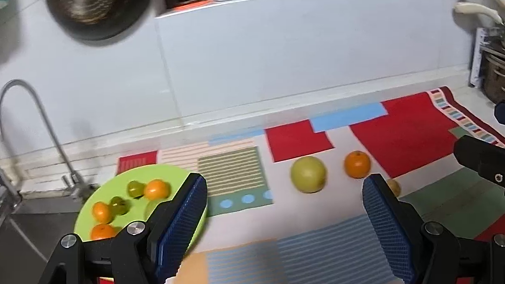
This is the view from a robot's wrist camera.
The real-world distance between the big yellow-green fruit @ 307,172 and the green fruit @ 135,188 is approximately 10.3 inches.
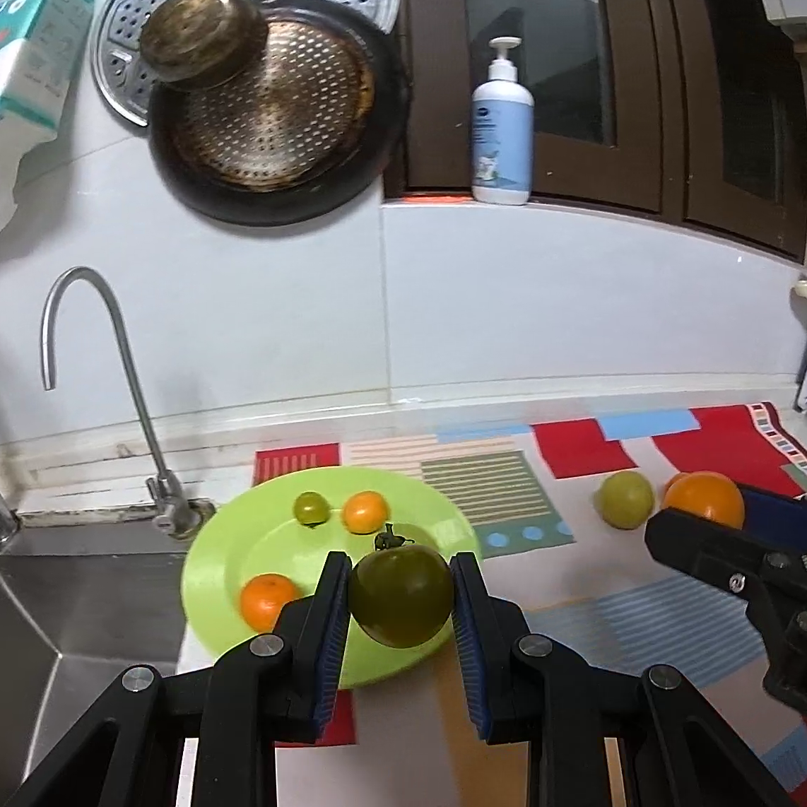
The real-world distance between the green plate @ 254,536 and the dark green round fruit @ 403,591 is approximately 10.5 inches.
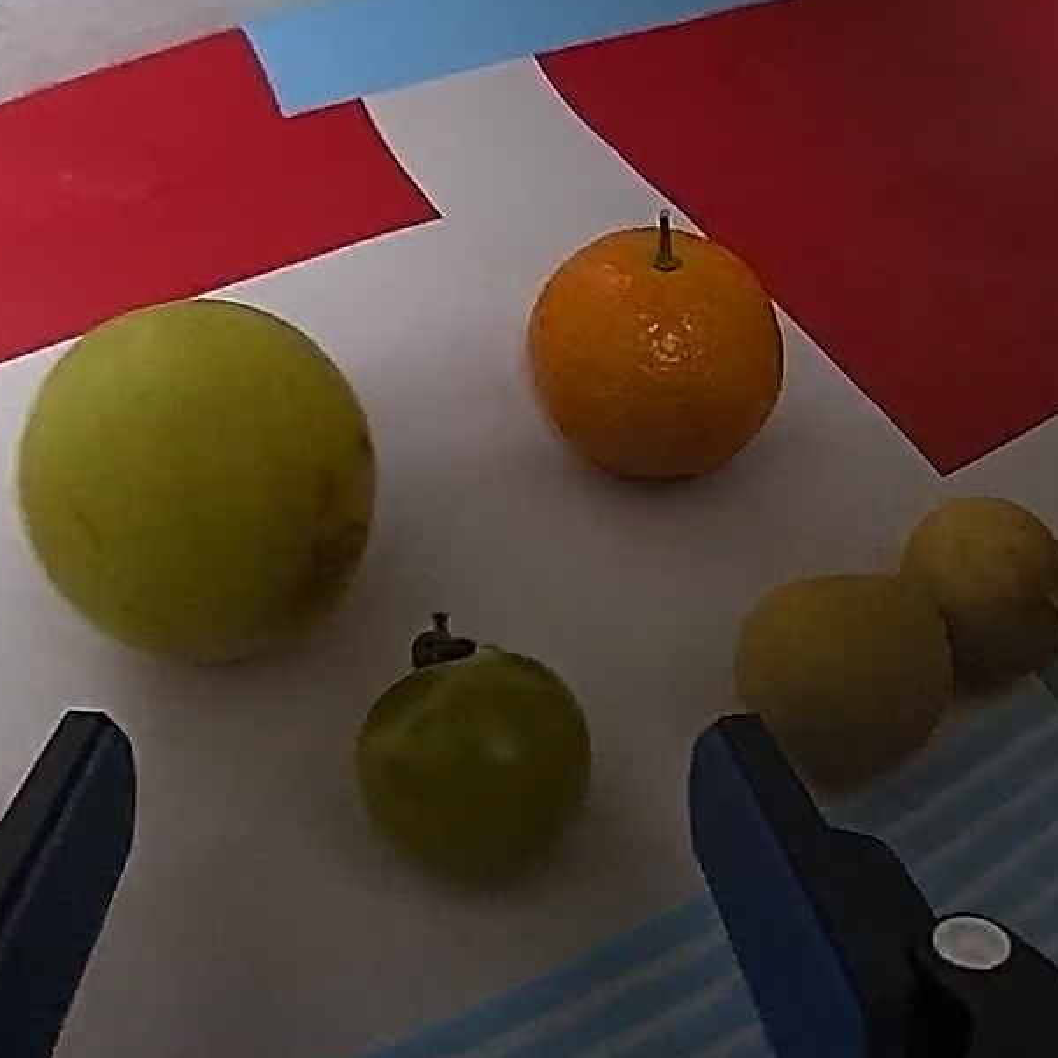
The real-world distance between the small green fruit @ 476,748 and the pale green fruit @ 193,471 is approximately 1.8 inches.
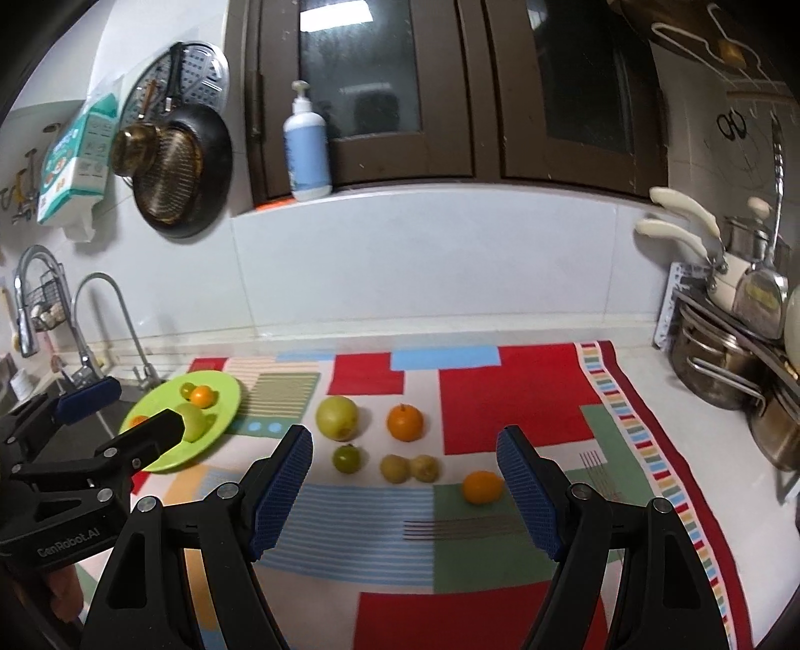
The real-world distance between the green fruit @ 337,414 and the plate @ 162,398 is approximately 13.1 inches.
